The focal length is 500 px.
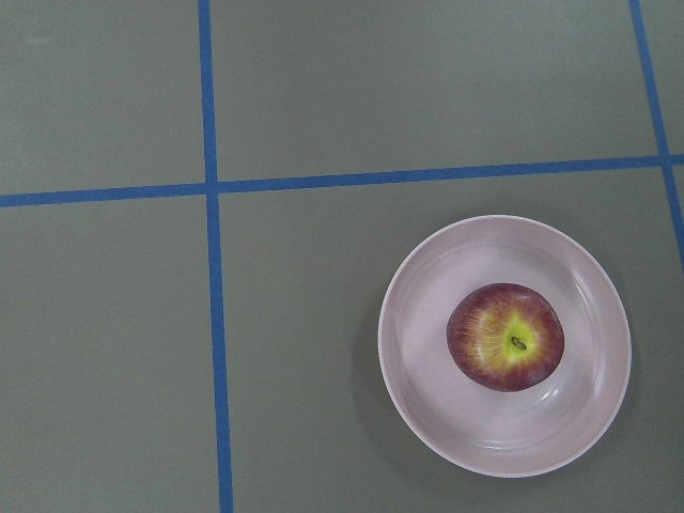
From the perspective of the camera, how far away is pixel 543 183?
1.418 ft

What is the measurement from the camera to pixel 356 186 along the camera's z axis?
1.389ft

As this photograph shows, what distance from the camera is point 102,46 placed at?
0.431 metres

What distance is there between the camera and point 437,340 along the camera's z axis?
40.1 cm

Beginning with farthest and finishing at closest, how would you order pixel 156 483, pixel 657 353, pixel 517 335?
1. pixel 657 353
2. pixel 156 483
3. pixel 517 335

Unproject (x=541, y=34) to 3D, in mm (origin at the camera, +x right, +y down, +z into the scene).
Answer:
(183, -206, 454)

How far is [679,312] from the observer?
420 mm

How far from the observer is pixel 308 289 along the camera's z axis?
1.338 ft

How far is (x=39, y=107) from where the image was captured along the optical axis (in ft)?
1.379

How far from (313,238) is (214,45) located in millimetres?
194

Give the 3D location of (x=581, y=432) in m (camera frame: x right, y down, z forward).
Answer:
(0.186, 0.135, 0.385)

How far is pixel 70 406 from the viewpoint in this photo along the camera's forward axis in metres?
0.384

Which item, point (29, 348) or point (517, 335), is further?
point (29, 348)

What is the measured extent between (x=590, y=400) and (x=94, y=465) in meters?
0.390

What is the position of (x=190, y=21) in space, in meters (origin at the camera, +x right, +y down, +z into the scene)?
(-0.134, -0.210, 0.439)

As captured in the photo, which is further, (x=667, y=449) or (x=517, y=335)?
(x=667, y=449)

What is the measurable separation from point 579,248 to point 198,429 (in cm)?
33.5

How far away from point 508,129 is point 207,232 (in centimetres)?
27.5

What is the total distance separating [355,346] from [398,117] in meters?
0.202

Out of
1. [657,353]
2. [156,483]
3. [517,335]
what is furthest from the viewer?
[657,353]

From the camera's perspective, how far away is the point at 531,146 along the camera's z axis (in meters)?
0.437

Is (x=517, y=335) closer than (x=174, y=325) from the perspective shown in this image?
Yes

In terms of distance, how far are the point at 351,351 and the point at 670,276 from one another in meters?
0.282
